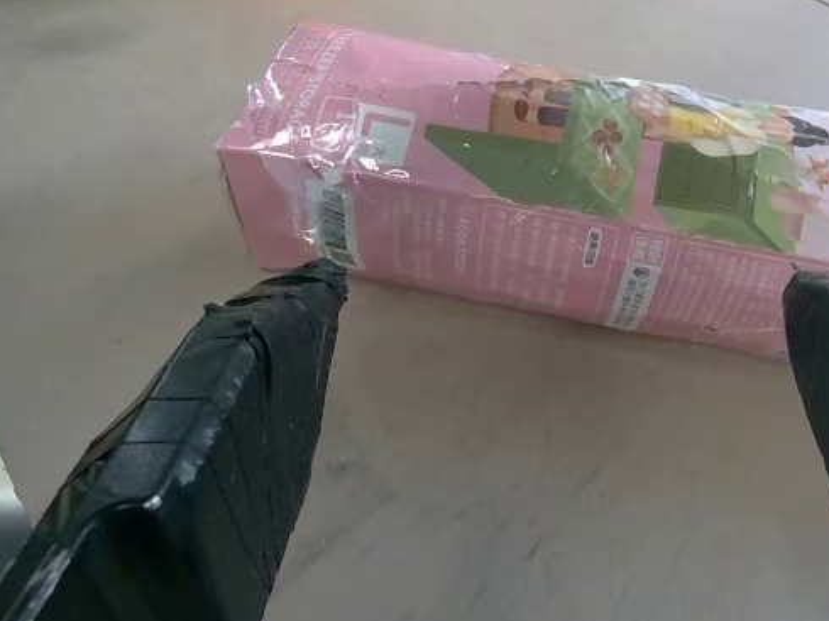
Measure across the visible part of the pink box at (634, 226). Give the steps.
Real span ≈ 6.2 cm
Edge pixels: (617, 326), (659, 85)
Span in the image = √((659 - 617)² + (326 - 85)²) = 245 px
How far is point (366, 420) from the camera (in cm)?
15.9
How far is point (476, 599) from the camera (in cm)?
13.5
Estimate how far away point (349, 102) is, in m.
0.17
